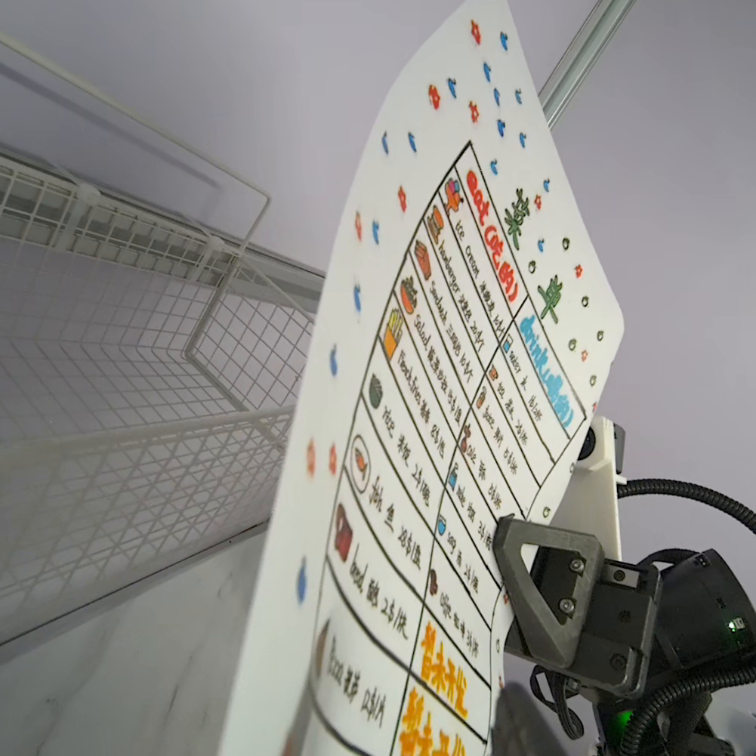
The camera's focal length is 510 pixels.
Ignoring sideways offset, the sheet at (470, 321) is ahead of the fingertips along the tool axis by 12 cm.
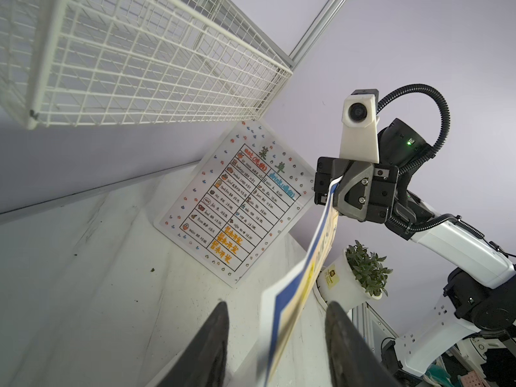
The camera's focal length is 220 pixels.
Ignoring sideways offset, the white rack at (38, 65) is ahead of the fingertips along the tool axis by 4 cm.
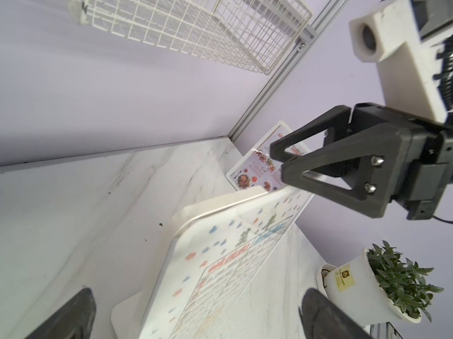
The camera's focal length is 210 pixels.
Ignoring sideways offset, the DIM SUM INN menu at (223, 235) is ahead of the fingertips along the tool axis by 5 cm.
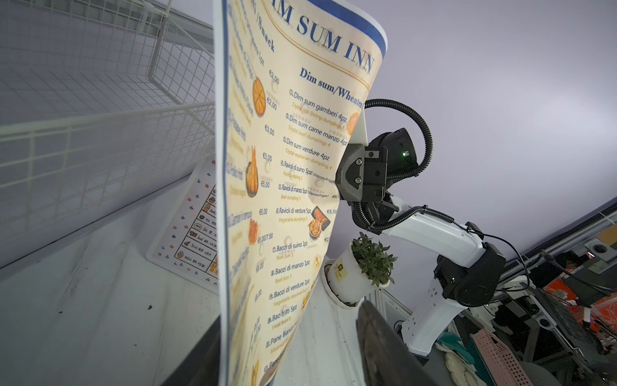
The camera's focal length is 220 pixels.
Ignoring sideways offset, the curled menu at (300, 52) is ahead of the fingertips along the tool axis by 11 cm.
